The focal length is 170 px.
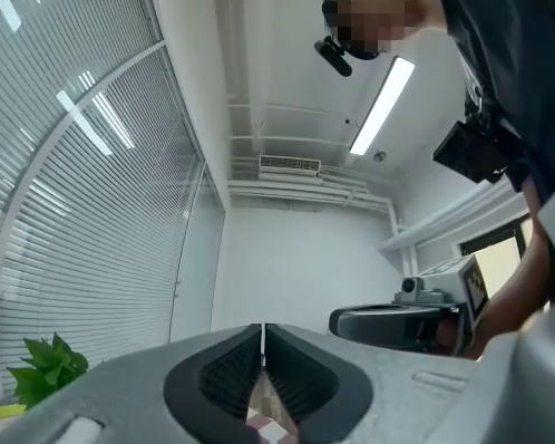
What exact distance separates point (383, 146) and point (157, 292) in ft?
11.26

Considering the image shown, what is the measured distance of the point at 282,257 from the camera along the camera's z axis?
2.61 meters

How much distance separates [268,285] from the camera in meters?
2.39

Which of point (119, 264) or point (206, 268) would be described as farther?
point (206, 268)

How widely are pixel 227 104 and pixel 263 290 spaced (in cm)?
276.3

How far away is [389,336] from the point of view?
0.352 feet

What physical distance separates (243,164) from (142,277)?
2.42 m

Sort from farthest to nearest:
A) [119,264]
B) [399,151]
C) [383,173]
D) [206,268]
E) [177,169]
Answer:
[383,173]
[399,151]
[206,268]
[177,169]
[119,264]

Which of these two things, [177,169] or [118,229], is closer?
[118,229]

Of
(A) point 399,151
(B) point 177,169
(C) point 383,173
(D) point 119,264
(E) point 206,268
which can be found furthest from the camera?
(C) point 383,173

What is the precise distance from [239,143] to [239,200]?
97.5 centimetres

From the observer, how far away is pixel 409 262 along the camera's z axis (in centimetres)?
262.2

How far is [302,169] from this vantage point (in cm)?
248.8

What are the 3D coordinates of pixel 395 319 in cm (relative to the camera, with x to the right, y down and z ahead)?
(10.0, 7.8, 11.1)

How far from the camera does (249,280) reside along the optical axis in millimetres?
2376

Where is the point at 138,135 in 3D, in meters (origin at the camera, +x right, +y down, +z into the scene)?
(-0.692, -0.468, 0.669)

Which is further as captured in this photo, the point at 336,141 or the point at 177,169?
the point at 336,141

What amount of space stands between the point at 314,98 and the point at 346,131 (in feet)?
2.32

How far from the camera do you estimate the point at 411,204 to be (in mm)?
2676

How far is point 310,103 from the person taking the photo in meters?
2.10

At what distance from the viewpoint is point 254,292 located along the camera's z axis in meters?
2.31

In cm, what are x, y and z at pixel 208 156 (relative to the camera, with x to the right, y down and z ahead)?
(-71.8, -71.3, 168.6)

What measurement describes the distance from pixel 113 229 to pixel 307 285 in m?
2.45
